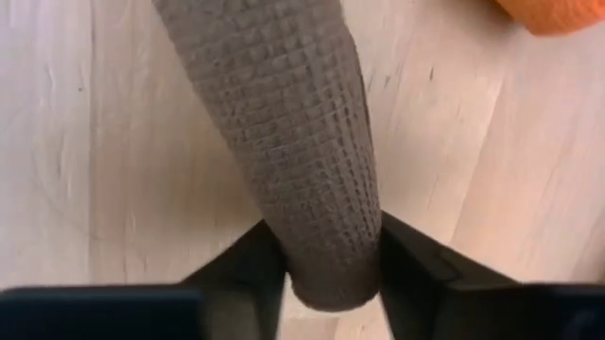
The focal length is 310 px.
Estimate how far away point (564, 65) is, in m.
0.124
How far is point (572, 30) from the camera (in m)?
0.098
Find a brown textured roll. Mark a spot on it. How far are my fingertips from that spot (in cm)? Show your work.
Where the fingertips would meet: at (331, 220), depth ≈ 10.9 cm
Brown textured roll: at (267, 53), depth ≈ 5.3 cm
Forward = object depth - fingertip depth = 5.3 - 10.9 = -5.6 cm
Right of the fingertips ≈ -1.6 cm
Down from the fingertips ≈ -3.8 cm
Distance = √(forward² + right² + down²) = √((-5.6)² + (-1.6)² + (-3.8)²) = 7.0 cm
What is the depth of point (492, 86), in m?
0.117
